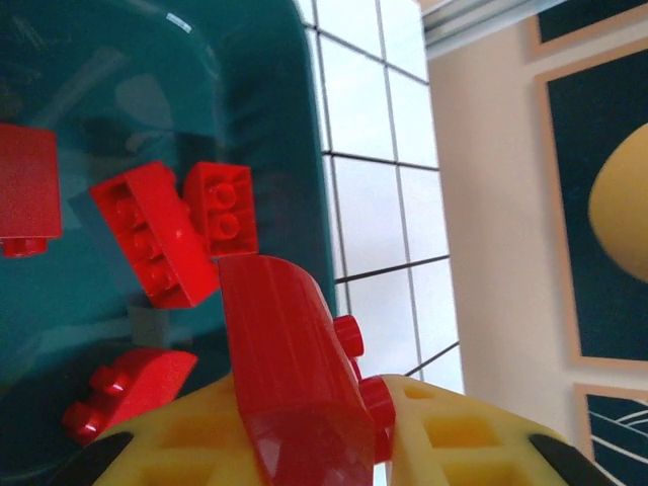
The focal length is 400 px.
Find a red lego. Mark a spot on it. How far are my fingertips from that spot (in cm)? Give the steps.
Where the fingertips would meet: pixel (328, 391), depth ≈ 9.4 cm
Red lego: pixel (30, 199), depth ≈ 13.5 cm
Forward = object depth − fingertip depth = 13.5 − 9.4 = 4.1 cm
Right of the fingertips ≈ -10.0 cm
Down from the fingertips ≈ -5.0 cm
Straight-line distance = √(forward² + right² + down²) = √(4.1² + (-10.0)² + (-5.0)²) = 11.9 cm
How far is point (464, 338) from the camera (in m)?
0.51
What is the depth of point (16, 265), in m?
0.16
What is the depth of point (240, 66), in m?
0.23
